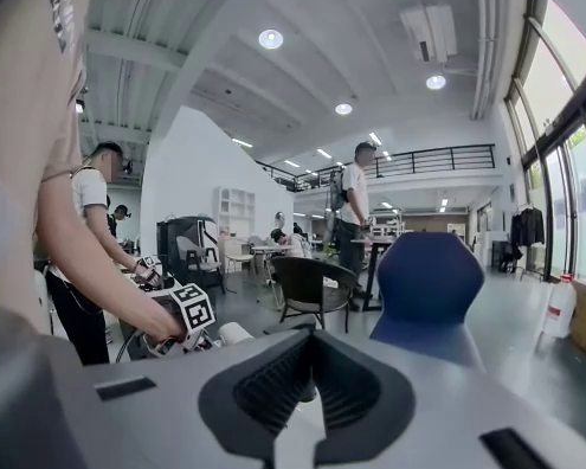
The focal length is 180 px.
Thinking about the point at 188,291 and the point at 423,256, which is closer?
the point at 188,291

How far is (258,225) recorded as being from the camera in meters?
4.622

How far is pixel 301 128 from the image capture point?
23.027 ft

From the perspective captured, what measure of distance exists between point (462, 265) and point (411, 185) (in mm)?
5407

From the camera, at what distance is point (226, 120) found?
6.687 meters

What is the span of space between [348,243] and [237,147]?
150.61 inches

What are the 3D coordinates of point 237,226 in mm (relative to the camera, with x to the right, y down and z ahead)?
(-1321, -185, 4178)

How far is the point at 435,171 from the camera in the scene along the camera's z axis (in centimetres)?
415.2

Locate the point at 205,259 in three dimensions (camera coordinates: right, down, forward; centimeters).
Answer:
(-118.2, 33.2, 229.0)

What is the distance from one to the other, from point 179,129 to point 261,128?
5001mm

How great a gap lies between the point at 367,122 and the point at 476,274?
6873 mm

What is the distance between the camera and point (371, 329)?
4.299ft

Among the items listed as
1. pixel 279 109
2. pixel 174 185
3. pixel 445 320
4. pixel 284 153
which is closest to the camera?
pixel 445 320

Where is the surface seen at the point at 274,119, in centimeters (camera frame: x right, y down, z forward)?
(-86.5, -471.4, 662.8)

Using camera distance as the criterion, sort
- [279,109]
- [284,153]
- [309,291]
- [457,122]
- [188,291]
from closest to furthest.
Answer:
[188,291] < [309,291] < [457,122] < [279,109] < [284,153]

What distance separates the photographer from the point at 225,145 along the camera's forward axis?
3904 millimetres

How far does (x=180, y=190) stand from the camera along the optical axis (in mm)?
3155

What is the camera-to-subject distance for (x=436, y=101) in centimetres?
386.7

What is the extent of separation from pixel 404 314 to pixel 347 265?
1155 mm

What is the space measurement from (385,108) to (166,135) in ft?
21.132

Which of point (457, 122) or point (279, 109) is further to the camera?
point (279, 109)

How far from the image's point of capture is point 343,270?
2.826 ft

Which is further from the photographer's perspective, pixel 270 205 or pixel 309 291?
pixel 270 205
